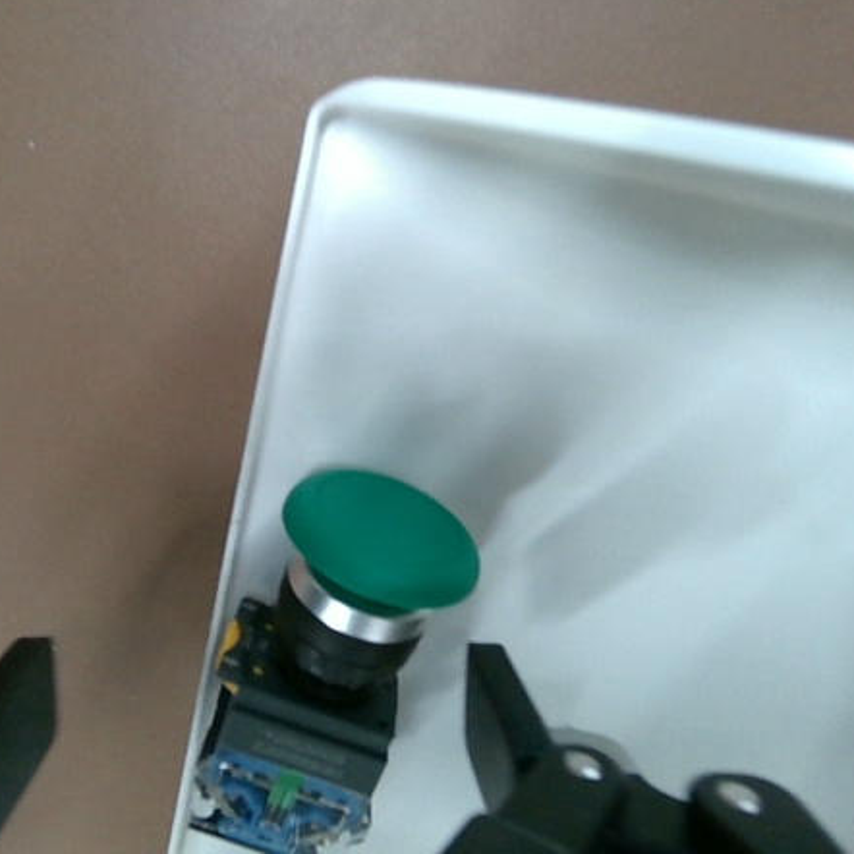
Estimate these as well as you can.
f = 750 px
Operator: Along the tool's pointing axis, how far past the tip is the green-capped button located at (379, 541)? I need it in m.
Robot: Approx. 0.035 meters.
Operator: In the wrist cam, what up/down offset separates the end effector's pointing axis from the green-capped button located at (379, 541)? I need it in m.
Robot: Up 0.017 meters.
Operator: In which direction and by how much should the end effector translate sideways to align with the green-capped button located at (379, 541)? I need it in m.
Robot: Right 0.028 meters.
